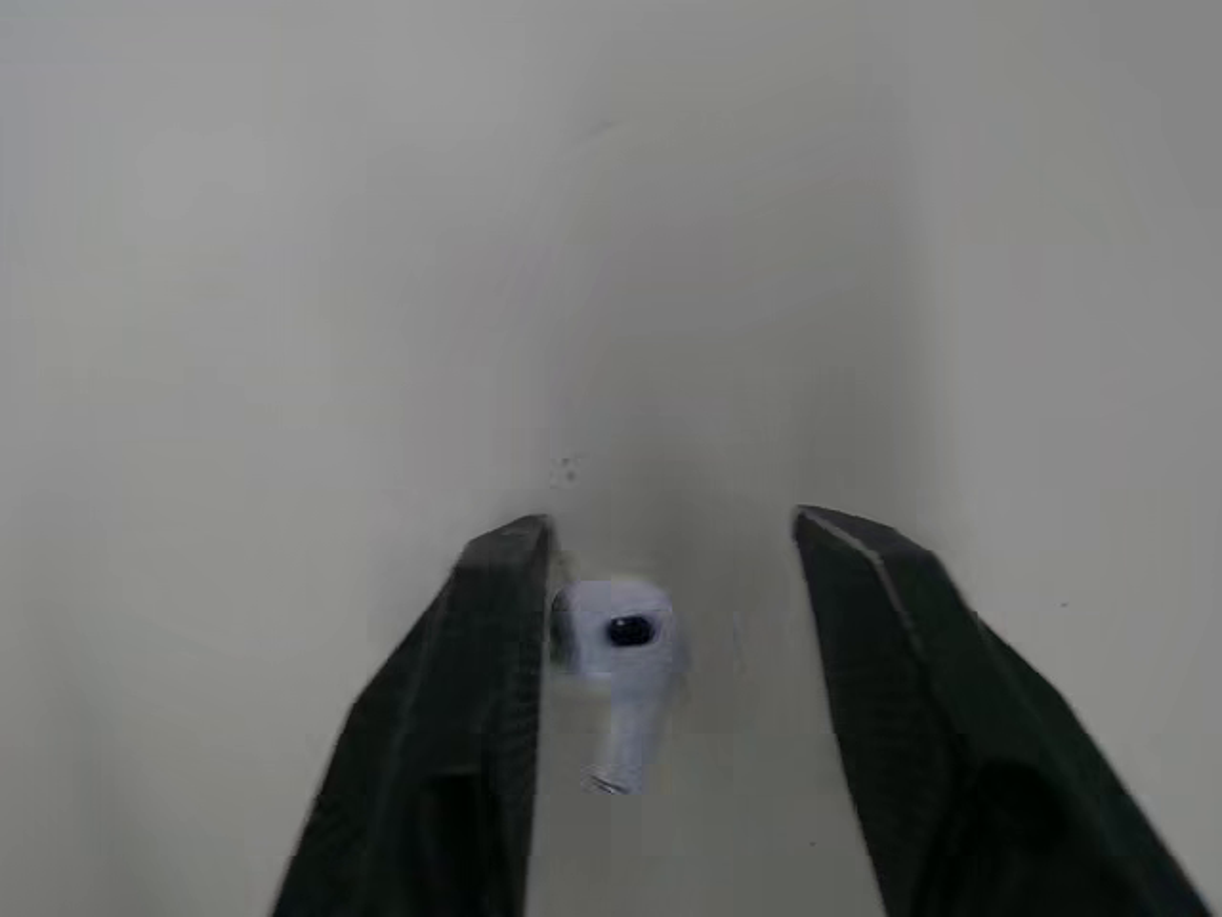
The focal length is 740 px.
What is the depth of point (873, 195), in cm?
9.9
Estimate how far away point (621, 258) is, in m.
0.10
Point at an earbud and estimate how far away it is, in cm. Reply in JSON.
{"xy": [617, 635], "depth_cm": 10.3}
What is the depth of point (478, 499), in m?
0.10
